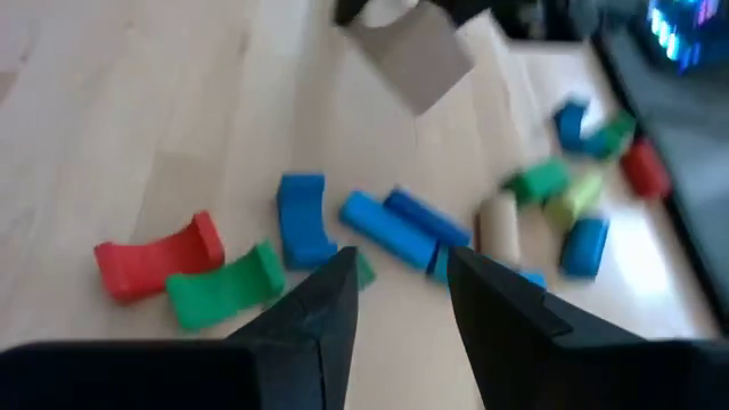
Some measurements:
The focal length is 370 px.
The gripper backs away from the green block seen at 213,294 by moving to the right.
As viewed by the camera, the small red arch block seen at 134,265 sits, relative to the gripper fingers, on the left.
